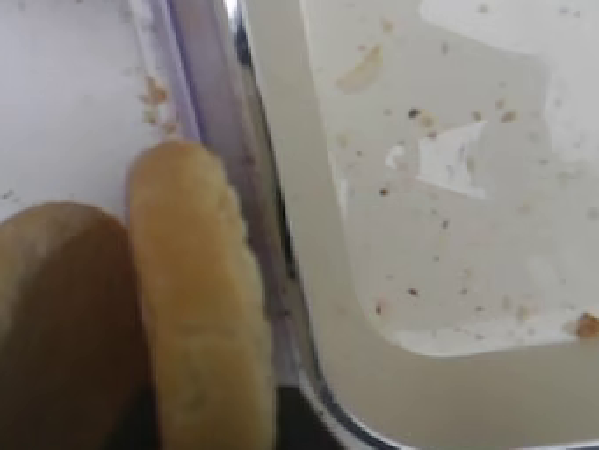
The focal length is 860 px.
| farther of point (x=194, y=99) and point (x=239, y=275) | Point (x=194, y=99) |
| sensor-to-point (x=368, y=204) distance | 0.18 m |
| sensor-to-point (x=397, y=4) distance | 0.16 m |
